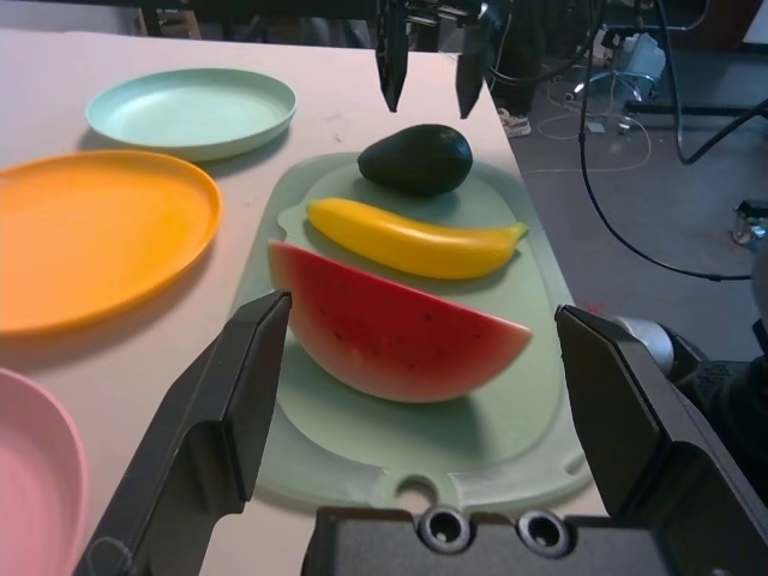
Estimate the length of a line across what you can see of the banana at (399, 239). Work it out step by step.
Physical size: about 13.9 cm
Edges: (317, 228), (510, 255)
Size in pixels = sqrt((510 - 317)^2 + (255 - 228)^2) = 195 px
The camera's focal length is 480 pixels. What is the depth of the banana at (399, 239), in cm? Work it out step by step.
Depth = focal length * physical size / size in pixels = 480 * 13.9 / 195 = 34.2 cm
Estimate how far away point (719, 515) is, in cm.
7.1
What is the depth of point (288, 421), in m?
0.237
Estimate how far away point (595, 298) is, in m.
1.499
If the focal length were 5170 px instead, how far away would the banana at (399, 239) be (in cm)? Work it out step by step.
Depth = focal length * physical size / size in pixels = 5170 * 13.9 / 195 = 368.5 cm
